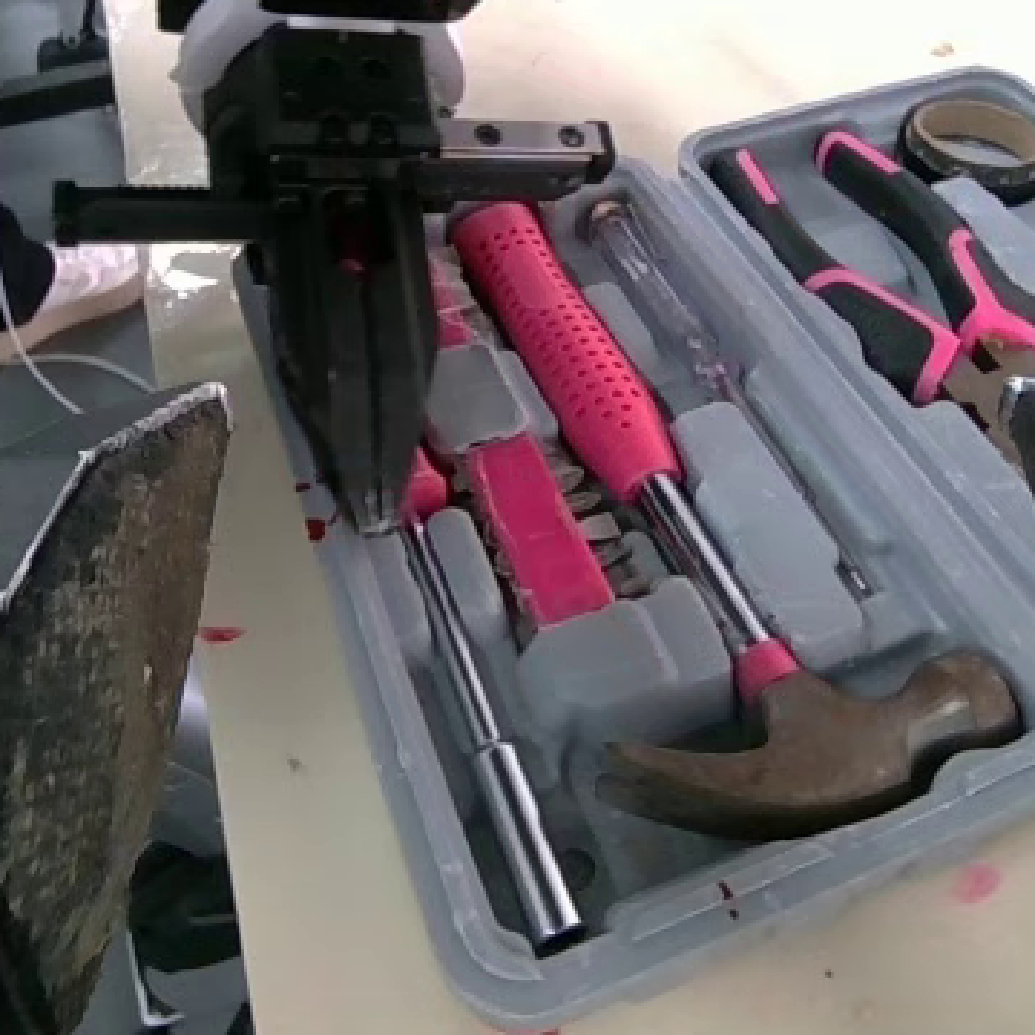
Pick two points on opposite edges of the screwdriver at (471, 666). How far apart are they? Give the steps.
Actual size ~ 9.3 cm
Opposite edges: (411, 475), (559, 947)
Size in the image = sqrt((559 - 411)**2 + (947 - 475)**2) = 495 px
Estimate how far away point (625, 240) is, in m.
0.301
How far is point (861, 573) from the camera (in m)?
0.222
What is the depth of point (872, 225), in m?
0.306
